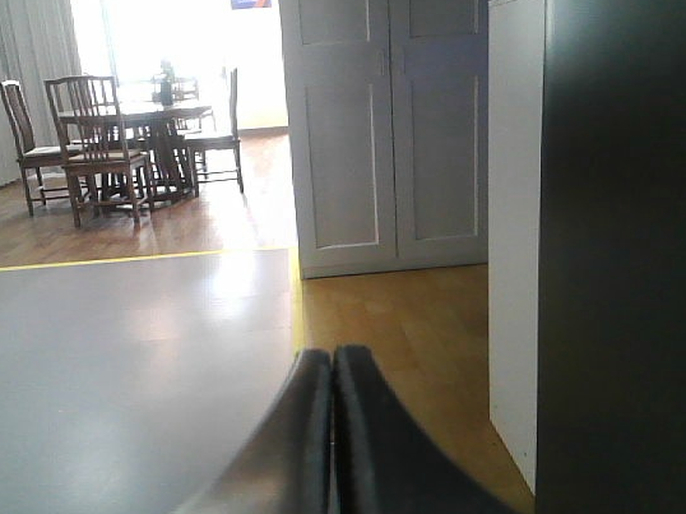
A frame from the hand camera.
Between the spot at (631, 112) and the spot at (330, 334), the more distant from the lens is the spot at (330, 334).
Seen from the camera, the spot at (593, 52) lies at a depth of 3.0 feet.
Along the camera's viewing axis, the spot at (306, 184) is 9.2 feet out.
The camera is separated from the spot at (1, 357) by 7.9 feet.
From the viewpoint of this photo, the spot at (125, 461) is 5.7 feet away.
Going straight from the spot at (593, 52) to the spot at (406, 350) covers 4.7 feet.
